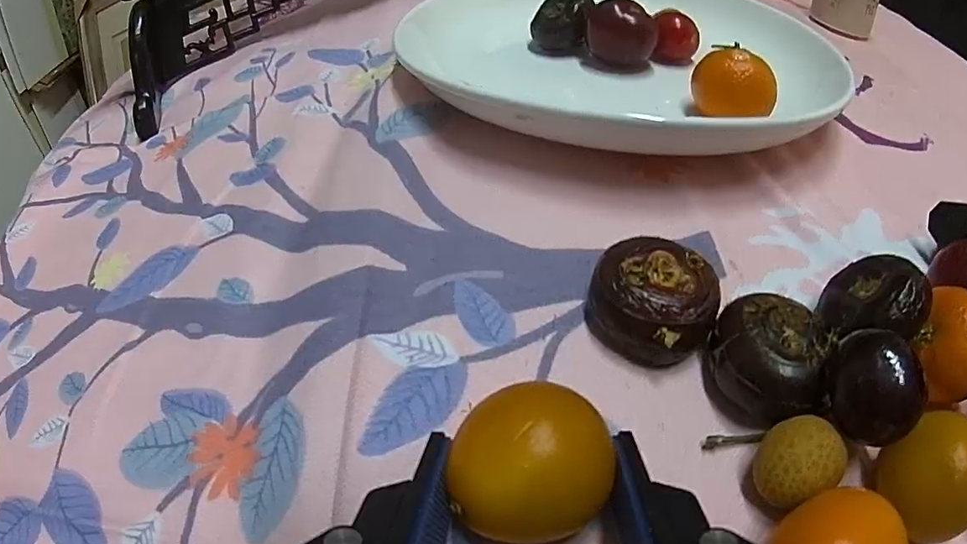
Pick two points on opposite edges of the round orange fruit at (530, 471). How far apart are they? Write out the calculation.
Physical size: about 3.5 cm
Edges: (503, 388), (554, 542)
Size in pixels = sqrt((554 - 503)^2 + (542 - 388)^2) = 162 px
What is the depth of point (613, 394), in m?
0.14
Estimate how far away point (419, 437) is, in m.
0.13
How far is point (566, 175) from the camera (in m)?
0.21
